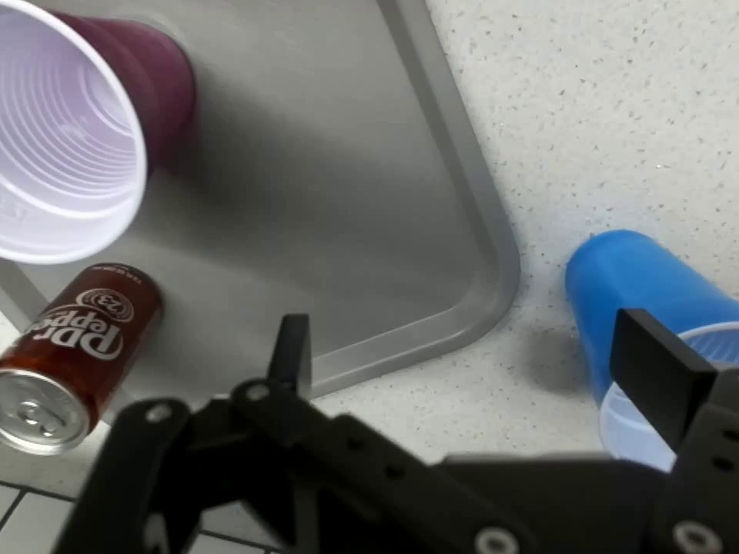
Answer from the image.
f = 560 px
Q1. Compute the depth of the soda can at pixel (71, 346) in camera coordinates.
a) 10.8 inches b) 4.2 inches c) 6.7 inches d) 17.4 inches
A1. a

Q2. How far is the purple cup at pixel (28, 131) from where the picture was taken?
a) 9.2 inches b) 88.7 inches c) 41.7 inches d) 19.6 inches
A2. a

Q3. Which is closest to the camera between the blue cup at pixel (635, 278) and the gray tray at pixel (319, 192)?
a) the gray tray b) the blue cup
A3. b

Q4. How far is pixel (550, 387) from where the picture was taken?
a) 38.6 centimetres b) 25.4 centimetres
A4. a

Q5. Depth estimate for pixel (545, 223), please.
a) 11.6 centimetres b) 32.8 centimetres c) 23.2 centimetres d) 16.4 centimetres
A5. b

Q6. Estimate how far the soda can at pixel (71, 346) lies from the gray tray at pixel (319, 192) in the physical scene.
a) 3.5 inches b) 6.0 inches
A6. b

